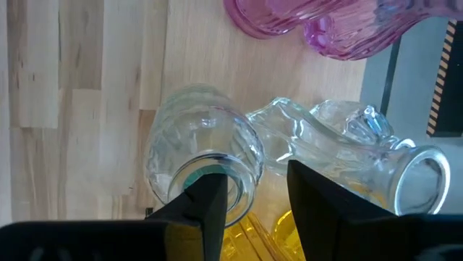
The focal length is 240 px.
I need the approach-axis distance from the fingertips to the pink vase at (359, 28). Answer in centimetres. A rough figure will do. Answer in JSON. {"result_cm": 8}
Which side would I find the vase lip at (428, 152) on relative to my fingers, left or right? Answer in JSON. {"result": "right"}
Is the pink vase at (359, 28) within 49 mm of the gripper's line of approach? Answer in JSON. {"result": false}
